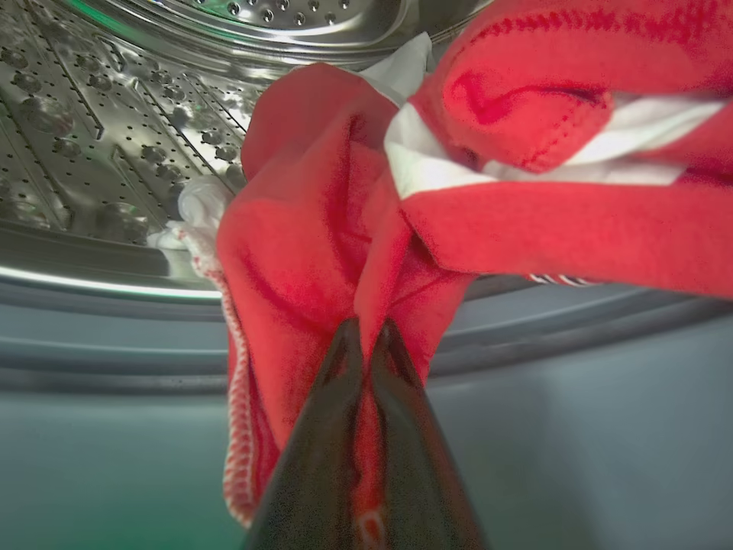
Which one's nearer, pixel [176, 40] or pixel [43, 329]?

It's pixel [43, 329].

what is distance of pixel [87, 352] to the camera
(in centimeters)

11.6 centimetres.

In three-dimensional space, how far apart are pixel [87, 352] and pixel [32, 385], in centimeters?

About 1.7 centimetres apart.

What is the distance between the camera and pixel [48, 393], in centimeters?

I'd say 10.6 centimetres.

